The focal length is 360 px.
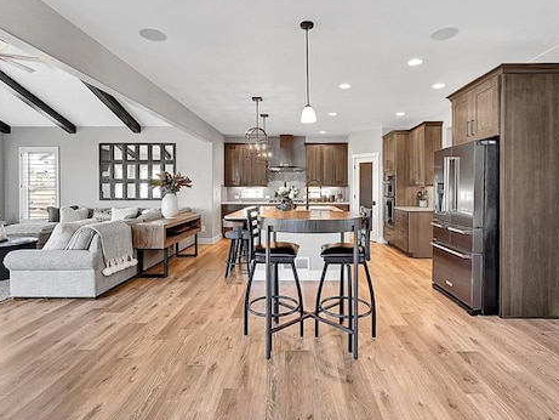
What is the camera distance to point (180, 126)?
20.2 ft

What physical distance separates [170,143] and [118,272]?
4238 millimetres

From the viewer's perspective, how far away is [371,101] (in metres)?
5.74

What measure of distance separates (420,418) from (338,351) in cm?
91

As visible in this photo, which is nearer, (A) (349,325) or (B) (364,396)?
(B) (364,396)

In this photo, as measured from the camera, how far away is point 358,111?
647 centimetres

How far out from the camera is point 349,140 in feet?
29.9

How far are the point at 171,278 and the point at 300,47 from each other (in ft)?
11.9

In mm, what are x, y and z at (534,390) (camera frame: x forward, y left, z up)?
(2286, -1607, -1130)

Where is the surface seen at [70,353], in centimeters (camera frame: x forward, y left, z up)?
(295, 161, -111)

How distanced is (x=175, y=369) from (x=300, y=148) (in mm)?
7430

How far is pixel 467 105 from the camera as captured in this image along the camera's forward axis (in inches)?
158

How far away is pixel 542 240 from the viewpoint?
3.50 meters

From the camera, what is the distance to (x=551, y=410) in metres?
2.08

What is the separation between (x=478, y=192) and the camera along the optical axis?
3593mm

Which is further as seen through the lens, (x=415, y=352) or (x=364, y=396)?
(x=415, y=352)

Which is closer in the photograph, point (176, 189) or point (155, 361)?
point (155, 361)

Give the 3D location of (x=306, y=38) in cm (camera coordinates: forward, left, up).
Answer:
(328, -25, 158)

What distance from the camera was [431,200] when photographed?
715 cm

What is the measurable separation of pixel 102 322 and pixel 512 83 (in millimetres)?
4581

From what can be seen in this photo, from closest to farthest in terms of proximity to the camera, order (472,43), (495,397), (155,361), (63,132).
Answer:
(495,397), (155,361), (472,43), (63,132)

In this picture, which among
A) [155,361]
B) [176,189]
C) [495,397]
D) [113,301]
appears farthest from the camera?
[176,189]

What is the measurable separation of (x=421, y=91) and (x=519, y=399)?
4.17 metres
